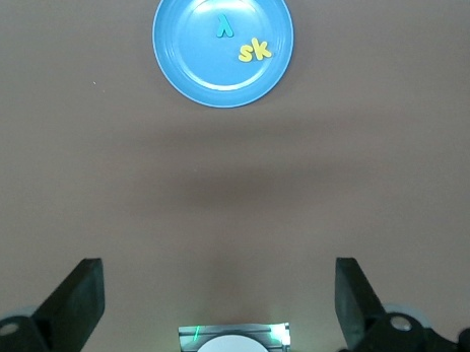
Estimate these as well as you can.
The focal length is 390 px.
sideways and up-down end effector shift to the blue plate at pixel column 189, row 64 (metres)	left by 0.07 and up by 0.10
distance camera to the blue plate (metres)	0.57
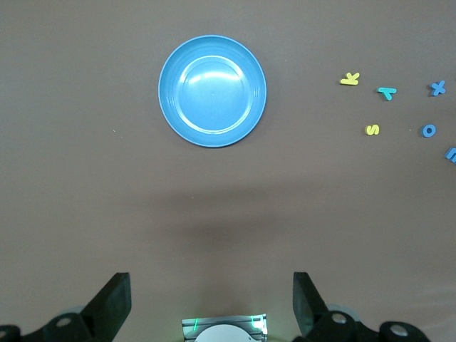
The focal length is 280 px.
sideways and up-down end effector shift to the blue plate at pixel column 212, row 91 (metres)	left by 0.02 and up by 0.19
distance camera to the blue plate at pixel column 212, row 91 (metres)	0.52
